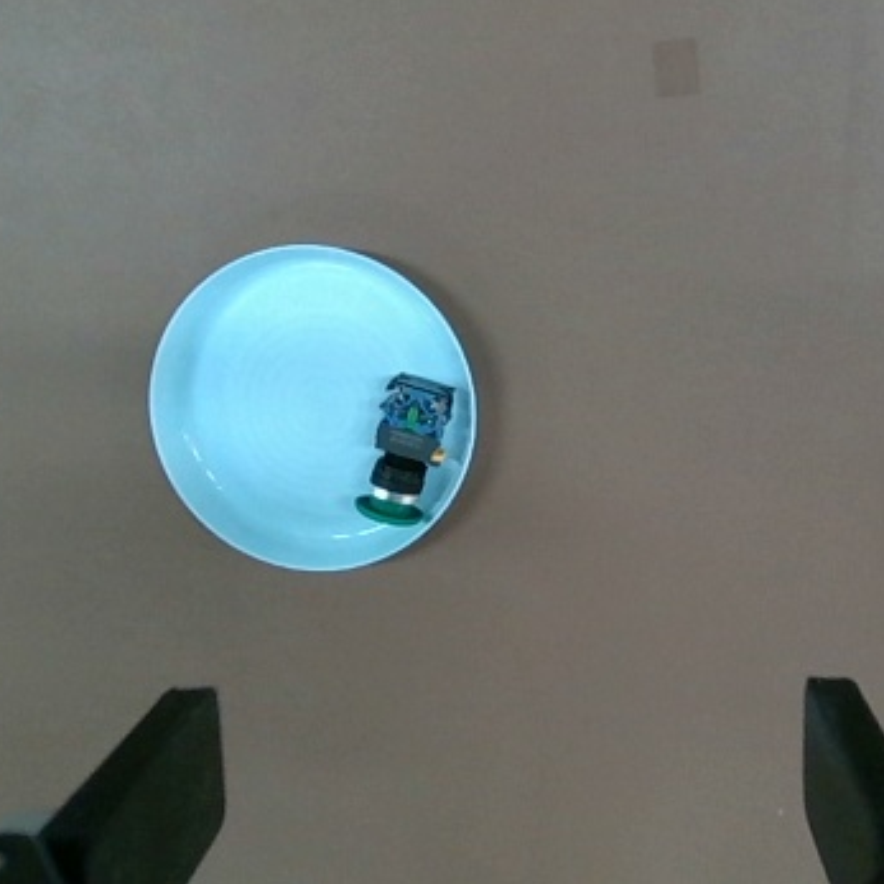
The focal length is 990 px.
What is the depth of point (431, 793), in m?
0.592
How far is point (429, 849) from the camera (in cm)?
59.6
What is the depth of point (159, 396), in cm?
55.1
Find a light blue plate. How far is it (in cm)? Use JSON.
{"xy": [281, 352], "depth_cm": 55.8}
